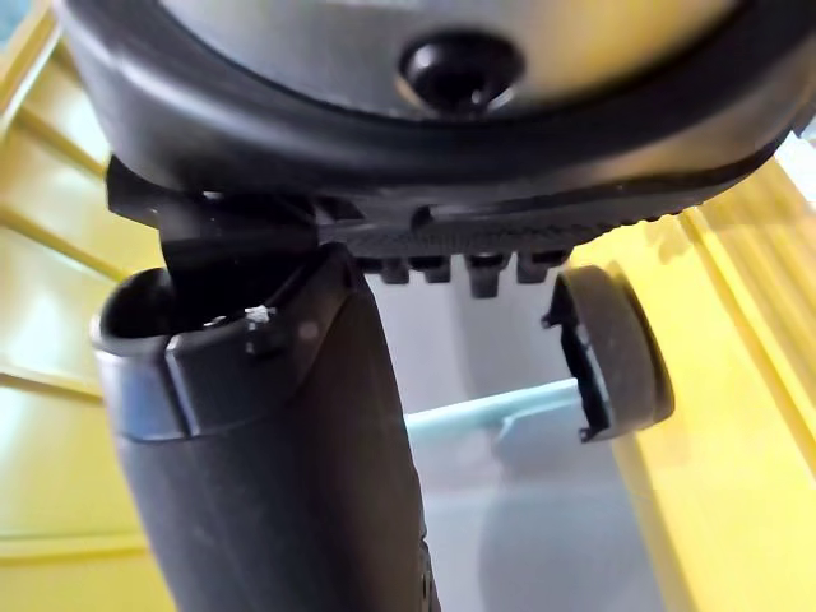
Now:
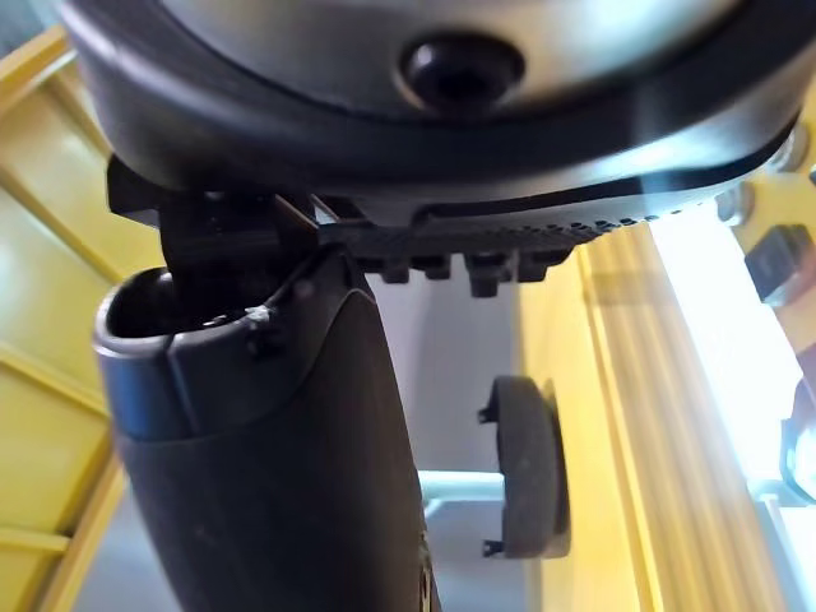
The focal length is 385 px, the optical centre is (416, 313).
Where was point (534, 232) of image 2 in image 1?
on the gripper
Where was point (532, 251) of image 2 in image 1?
on the gripper
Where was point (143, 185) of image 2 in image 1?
on the gripper
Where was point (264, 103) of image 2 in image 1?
on the gripper
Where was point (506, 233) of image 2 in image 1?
on the gripper
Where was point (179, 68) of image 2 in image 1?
on the gripper
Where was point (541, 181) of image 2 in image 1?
on the gripper
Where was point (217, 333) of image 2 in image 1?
on the gripper
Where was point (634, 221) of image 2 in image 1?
on the gripper
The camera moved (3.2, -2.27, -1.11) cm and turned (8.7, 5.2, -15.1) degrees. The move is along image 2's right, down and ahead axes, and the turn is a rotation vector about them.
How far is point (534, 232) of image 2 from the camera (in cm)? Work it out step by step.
In image 1: it moves with the camera, so can't triangulate
Depth by eye: about 8.3 cm
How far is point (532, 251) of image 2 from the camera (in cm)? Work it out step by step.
In image 1: it moves with the camera, so can't triangulate
Depth by eye: about 9.6 cm
